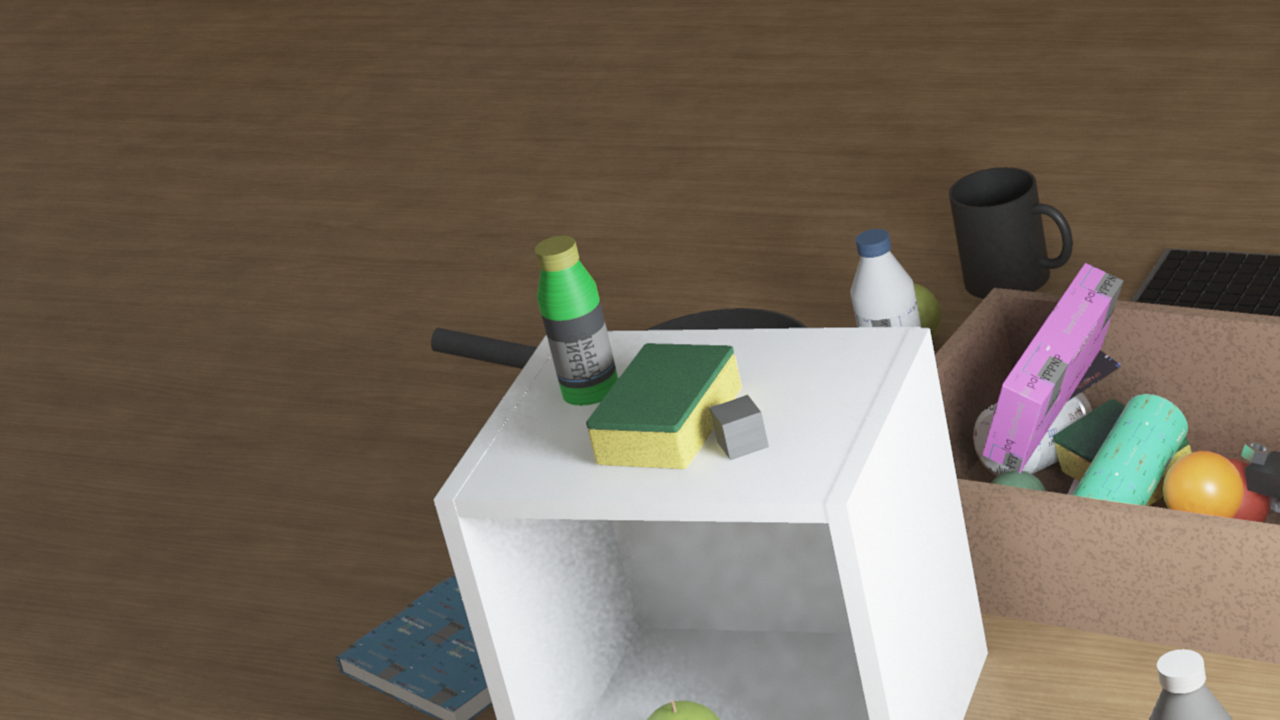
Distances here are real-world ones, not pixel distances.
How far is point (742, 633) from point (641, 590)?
0.090 meters

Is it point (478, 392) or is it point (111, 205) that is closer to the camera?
point (478, 392)

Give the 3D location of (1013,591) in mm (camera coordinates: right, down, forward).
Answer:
(296, 183, 2200)

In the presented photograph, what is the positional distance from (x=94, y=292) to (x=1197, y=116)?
1.226m

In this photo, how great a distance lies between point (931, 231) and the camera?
282.2 cm

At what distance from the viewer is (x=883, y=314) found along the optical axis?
8.110ft

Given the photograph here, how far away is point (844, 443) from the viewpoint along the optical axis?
1.928 meters

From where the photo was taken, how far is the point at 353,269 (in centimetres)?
302.6

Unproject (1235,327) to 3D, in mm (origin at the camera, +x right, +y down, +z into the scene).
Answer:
(496, -27, 2312)

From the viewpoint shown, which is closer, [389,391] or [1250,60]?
[389,391]

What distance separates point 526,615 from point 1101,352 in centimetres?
59.0

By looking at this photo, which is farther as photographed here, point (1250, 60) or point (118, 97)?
point (118, 97)

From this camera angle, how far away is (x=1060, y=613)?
86.04 inches

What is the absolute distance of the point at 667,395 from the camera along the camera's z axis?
77.25 inches

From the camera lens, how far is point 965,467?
2405 millimetres

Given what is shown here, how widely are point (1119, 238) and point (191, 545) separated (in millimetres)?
945

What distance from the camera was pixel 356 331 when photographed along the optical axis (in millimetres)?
2895

